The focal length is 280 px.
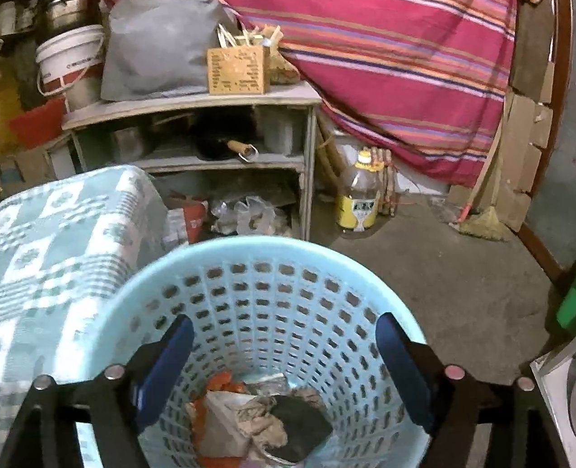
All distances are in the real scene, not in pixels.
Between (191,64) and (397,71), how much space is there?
2.441ft

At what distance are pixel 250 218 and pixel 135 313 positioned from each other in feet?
2.440

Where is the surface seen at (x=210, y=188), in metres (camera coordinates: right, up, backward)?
(-0.292, 0.171, -1.013)

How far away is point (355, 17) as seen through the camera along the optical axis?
750 millimetres

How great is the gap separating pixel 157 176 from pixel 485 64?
1.445 m

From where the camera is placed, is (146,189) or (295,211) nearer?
(146,189)

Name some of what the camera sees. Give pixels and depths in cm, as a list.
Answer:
- wicker box (236, 70): 60.6 cm
- light blue perforated basket (263, 248): 25.8 cm
- oil bottle (359, 196): 99.0 cm
- grey bag (160, 48): 59.2 cm

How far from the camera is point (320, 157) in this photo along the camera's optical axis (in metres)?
1.030

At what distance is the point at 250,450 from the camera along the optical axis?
0.821 ft

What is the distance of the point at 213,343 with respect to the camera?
299 millimetres

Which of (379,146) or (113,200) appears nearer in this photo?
(113,200)

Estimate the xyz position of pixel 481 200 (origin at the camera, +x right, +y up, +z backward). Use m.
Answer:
(0.999, 0.180, -1.177)

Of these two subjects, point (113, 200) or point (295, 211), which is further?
point (295, 211)

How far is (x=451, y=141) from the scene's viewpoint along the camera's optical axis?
1072 mm

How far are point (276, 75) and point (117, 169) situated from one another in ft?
1.814

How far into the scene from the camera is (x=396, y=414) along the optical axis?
0.163 meters

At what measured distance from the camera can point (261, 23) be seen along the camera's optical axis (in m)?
0.758

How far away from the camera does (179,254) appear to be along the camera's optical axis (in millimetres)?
232
